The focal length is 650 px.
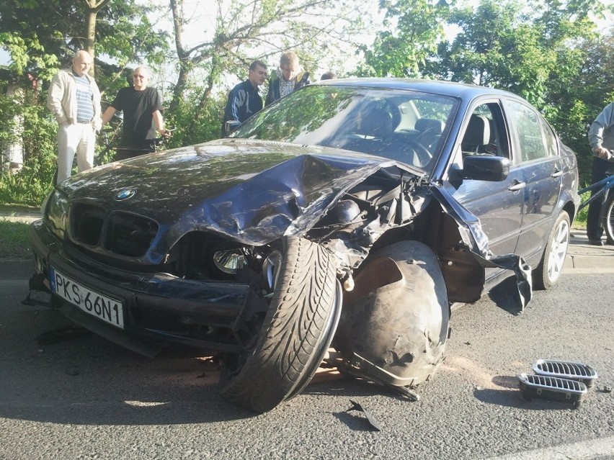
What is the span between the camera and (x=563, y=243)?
252 inches

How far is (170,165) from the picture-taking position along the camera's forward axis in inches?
150

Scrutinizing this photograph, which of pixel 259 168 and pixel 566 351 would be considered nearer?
pixel 259 168

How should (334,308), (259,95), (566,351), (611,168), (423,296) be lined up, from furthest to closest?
(611,168), (259,95), (566,351), (423,296), (334,308)

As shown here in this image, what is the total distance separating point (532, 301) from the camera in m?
5.75

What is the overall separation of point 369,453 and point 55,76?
6083mm

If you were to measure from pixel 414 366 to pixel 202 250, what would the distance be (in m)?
1.22

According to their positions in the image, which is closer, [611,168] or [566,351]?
[566,351]

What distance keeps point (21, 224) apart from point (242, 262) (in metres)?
4.19

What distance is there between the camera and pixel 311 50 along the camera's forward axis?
442 inches

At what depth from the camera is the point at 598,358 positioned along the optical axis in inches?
170

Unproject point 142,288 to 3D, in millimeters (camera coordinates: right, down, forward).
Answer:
(-763, 270, 3021)

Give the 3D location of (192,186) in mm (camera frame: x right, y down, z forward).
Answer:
(-588, -223, 3355)

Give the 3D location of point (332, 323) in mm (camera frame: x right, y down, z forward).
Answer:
(113, 414, 2883)

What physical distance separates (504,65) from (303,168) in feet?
48.4

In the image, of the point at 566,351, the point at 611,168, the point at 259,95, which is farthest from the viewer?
the point at 611,168

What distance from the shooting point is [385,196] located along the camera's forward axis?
349 cm

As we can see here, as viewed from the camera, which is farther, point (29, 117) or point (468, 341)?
point (29, 117)

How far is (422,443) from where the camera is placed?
9.61ft

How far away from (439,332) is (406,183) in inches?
32.4

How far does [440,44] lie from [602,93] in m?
4.88

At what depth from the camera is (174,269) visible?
3.17 meters

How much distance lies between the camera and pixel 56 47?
35.1 ft
